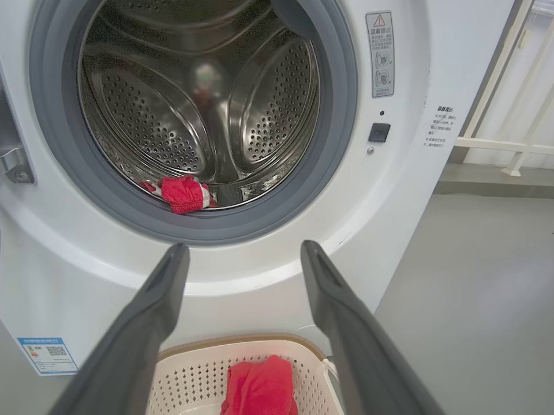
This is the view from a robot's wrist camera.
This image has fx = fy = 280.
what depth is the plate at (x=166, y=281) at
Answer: not found
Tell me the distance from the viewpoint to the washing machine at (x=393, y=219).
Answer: approx. 40.8 cm
